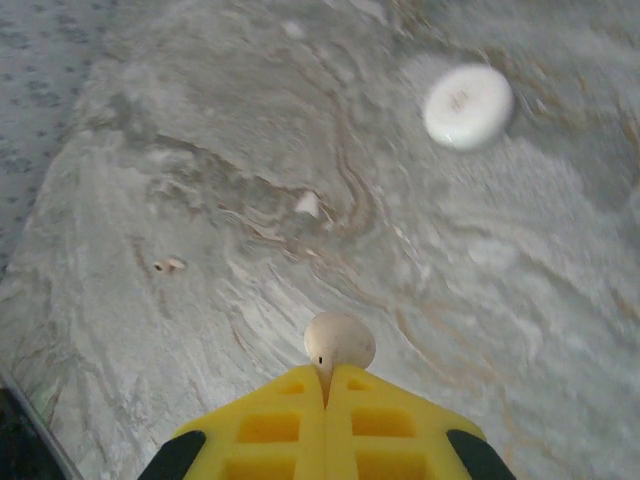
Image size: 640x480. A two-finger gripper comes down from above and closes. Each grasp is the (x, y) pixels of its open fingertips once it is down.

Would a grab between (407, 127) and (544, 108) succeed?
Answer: Yes

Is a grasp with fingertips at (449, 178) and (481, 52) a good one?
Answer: Yes

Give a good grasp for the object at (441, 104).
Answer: [[414, 143], [531, 81]]

